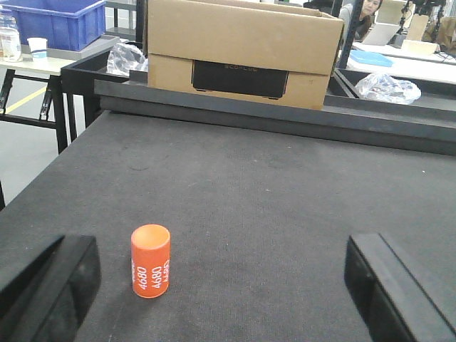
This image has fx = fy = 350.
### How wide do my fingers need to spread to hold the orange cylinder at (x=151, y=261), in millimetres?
44 mm

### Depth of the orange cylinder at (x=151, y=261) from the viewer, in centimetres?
40.0 cm

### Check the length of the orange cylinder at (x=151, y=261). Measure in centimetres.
8.8 cm

